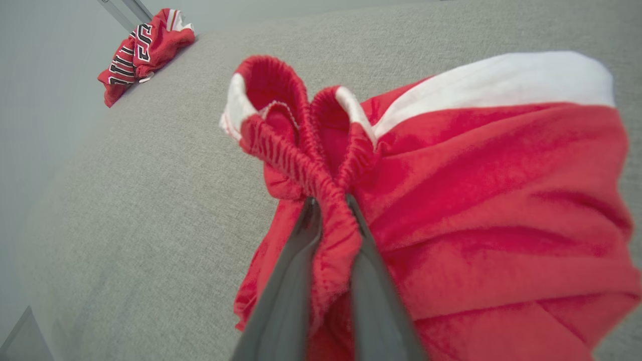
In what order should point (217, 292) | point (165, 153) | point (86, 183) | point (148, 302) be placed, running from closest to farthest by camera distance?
point (217, 292) < point (148, 302) < point (165, 153) < point (86, 183)

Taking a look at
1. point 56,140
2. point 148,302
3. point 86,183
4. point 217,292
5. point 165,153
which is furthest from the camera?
point 56,140

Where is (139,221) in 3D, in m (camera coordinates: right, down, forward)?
(-0.166, 0.038, 0.226)

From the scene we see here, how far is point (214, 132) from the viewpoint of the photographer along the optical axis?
24.4 centimetres

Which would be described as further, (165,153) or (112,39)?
(112,39)

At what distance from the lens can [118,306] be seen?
0.637 feet

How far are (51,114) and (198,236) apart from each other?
34.53 inches

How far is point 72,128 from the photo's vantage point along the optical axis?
0.729 metres

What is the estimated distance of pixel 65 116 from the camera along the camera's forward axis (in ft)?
2.335

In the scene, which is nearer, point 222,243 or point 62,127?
point 222,243

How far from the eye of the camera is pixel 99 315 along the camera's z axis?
200mm

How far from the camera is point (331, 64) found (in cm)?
23.6

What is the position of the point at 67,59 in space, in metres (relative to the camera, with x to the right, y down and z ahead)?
(-0.739, -0.355, 0.687)

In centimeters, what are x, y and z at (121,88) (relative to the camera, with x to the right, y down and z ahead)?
(-36.6, -16.8, 44.5)

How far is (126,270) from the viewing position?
0.206 meters

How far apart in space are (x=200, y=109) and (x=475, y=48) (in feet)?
0.890

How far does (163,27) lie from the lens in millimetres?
410

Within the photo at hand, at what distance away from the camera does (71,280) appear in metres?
0.236

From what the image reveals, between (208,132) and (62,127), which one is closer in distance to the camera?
(208,132)

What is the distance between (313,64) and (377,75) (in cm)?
7.4

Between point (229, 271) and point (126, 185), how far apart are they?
7.26 inches

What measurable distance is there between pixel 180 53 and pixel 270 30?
0.623ft

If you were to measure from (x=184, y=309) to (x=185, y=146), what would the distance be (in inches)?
6.16
